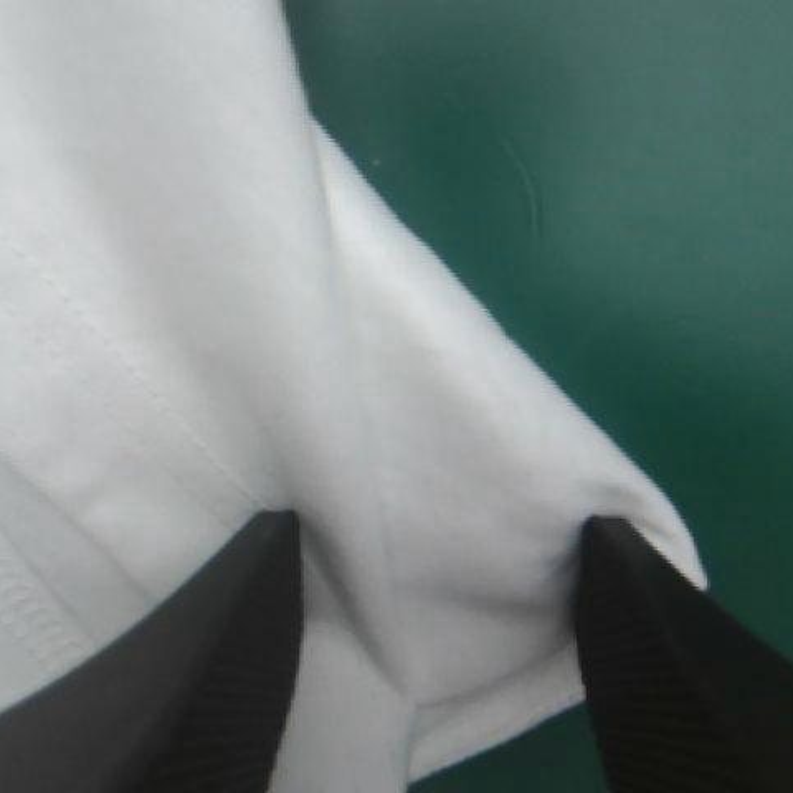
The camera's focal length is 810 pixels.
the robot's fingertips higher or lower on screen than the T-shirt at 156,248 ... Lower.
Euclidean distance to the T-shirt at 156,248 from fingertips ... 0.062 metres.
